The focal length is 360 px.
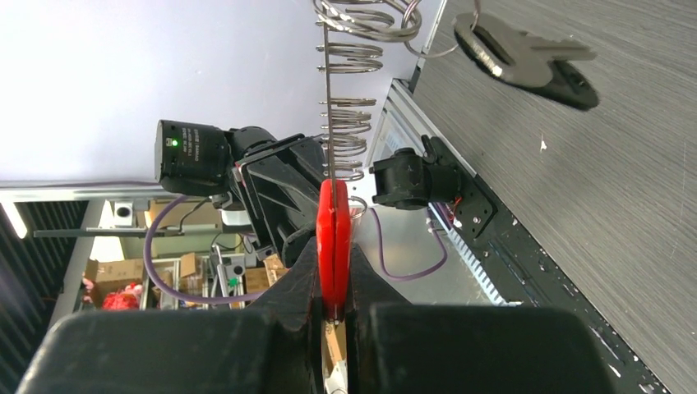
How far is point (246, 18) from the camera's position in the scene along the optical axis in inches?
24.46

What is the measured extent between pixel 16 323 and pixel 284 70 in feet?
12.800

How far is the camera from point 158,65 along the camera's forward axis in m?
0.630

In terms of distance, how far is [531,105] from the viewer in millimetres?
459

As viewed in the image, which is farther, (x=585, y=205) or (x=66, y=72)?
(x=66, y=72)

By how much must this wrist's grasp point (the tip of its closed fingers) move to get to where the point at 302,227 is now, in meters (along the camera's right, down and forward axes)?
(-0.026, 0.000, 0.100)

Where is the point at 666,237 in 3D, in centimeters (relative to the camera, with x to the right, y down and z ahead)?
(30.1, 3.4, 32.7)

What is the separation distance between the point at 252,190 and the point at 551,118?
1.235 feet

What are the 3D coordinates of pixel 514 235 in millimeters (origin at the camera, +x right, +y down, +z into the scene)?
(236, 47, 492)

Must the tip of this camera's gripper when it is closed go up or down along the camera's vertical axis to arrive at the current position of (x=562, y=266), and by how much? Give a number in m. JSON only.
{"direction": "down", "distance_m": 0.060}

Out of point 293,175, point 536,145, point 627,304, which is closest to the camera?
point 293,175

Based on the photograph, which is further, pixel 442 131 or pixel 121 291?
pixel 121 291

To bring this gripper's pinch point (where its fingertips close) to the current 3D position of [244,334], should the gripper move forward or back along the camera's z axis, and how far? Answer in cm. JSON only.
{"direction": "back", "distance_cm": 11.0}

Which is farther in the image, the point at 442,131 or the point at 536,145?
the point at 442,131

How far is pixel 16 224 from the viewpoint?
307.0 cm

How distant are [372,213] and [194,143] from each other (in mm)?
636

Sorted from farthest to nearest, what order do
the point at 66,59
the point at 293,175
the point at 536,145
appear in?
1. the point at 66,59
2. the point at 536,145
3. the point at 293,175

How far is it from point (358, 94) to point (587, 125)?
491 mm

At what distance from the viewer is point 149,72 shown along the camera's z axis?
0.634 metres

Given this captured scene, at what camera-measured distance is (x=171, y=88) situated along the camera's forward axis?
2.182 feet

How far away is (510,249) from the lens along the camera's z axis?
1.636 feet

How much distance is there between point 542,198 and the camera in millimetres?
448

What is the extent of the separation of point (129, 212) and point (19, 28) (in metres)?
0.381

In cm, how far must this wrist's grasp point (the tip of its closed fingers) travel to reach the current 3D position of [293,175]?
9.0

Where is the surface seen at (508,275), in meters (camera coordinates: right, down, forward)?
(0.233, 0.105, 0.502)

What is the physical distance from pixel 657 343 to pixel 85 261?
469.9 centimetres

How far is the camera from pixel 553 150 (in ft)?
1.415
